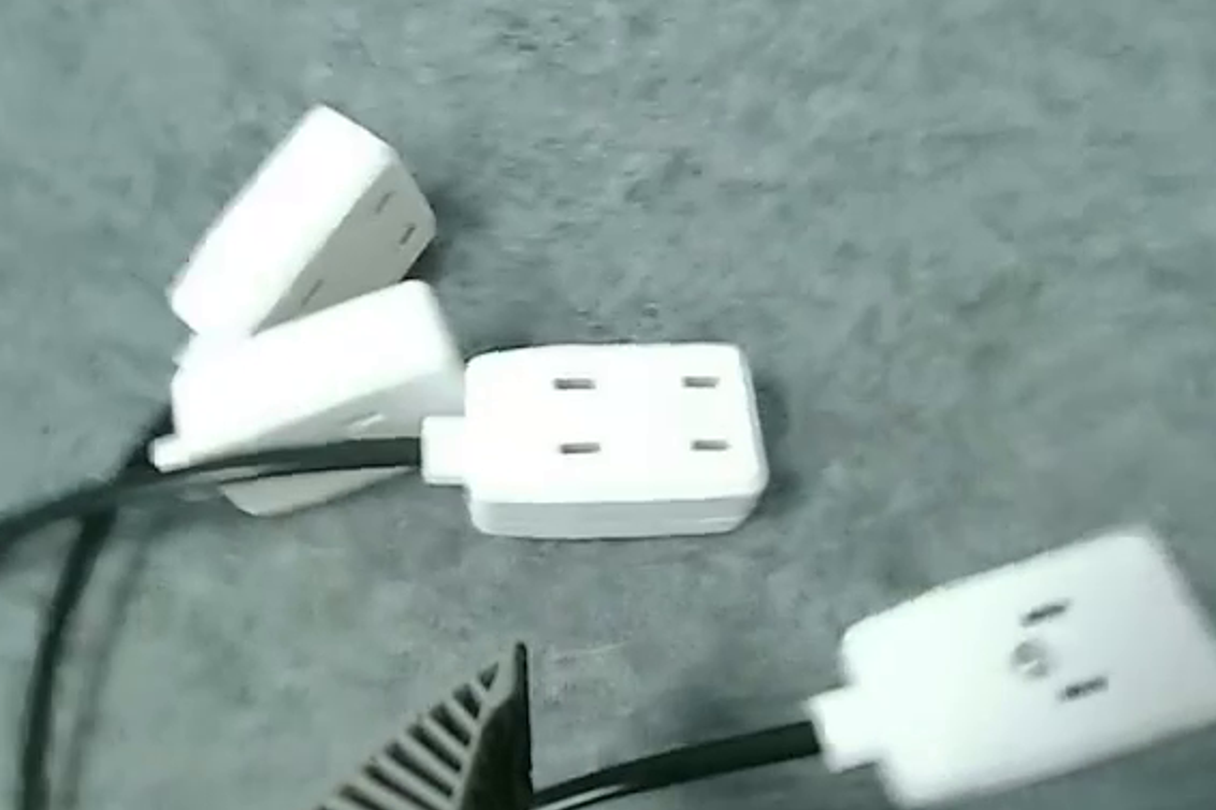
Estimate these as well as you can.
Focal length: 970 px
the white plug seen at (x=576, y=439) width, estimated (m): 0.034
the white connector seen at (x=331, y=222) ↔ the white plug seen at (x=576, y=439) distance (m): 0.066
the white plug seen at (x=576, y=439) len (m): 0.058
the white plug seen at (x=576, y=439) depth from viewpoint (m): 0.165
